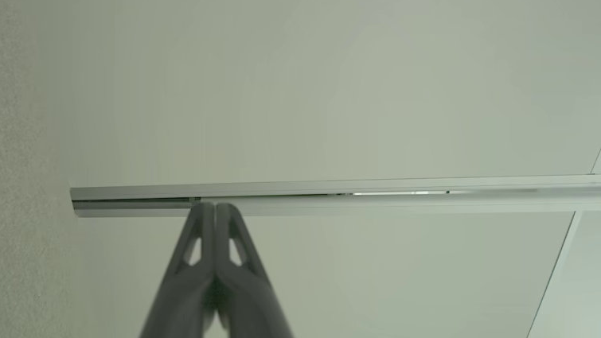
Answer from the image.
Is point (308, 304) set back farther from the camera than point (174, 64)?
yes
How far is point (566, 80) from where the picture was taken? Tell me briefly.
Point (566, 80) lies at roughly 29.6 inches from the camera.
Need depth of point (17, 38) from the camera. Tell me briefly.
In camera coordinates, point (17, 38) has a depth of 11.2 inches.
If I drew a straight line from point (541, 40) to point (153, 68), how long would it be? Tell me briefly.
Straight-line distance, point (541, 40) to point (153, 68): 25.3 inches.
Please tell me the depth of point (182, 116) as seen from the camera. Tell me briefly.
The distance from the camera to point (182, 116) is 26.3 inches.
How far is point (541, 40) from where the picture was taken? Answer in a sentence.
The distance from the camera to point (541, 40) comes out to 28.5 inches.
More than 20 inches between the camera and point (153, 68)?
yes
